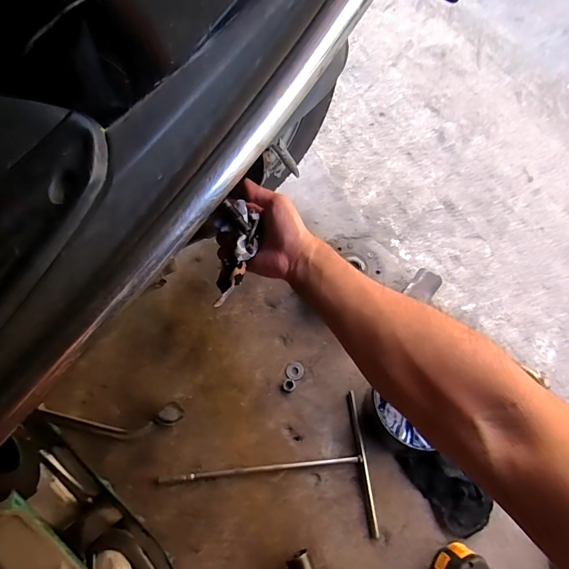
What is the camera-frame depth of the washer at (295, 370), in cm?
58.6
